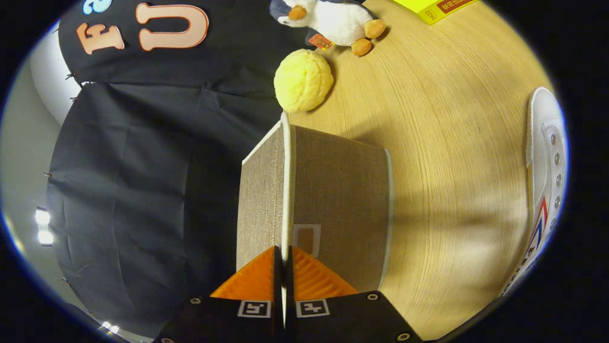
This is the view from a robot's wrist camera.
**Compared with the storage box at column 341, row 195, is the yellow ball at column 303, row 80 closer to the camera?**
Nope.

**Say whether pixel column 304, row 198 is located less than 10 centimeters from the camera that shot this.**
Nope.

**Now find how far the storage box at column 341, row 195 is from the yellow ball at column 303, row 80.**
30 centimeters.

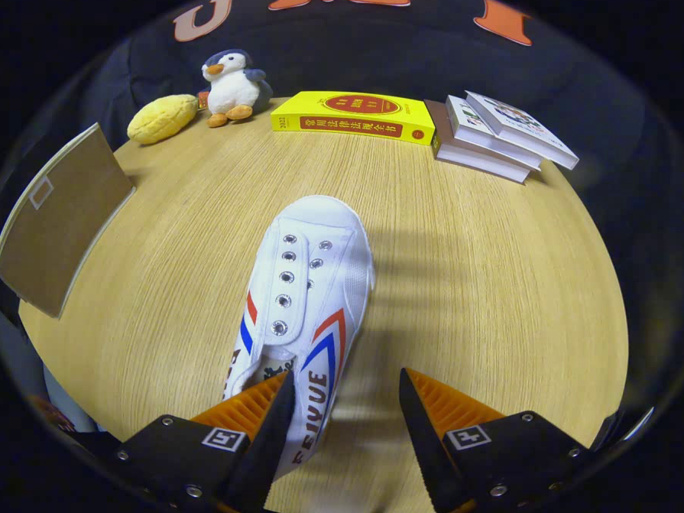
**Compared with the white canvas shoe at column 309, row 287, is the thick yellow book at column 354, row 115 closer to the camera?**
Nope.

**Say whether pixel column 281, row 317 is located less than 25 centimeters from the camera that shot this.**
Yep.

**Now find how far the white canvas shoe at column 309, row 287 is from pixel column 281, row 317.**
3 centimeters.

